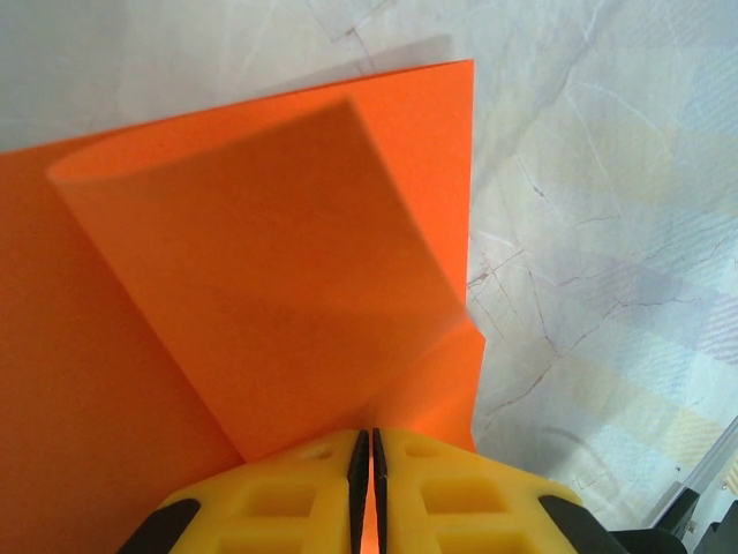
**Question:** distance camera the spot at pixel <720, 335>
**Answer:** 27.8 centimetres.

**Question:** Distance of the spot at pixel <61, 106> from the lens?
**Answer:** 4.5 centimetres.

**Question:** Say the depth of the spot at pixel <693, 130>.
**Answer:** 14.6 centimetres.

**Question:** What's the depth to the spot at pixel <406, 105>?
**Answer:** 6.8 centimetres.

**Question:** Estimate, in the real 3D scene, the distance from the spot at pixel <61, 106> to the spot at pixel <364, 300>.
**Answer:** 4.8 centimetres.

**Question:** Let me know whether the spot at pixel <390, 488> is farther from the camera than 16 centimetres.
**Answer:** No.

**Question:** Say which is more distant from the camera: the spot at pixel <364, 300> or the spot at pixel <647, 426>.
**Answer:** The spot at pixel <647, 426>.

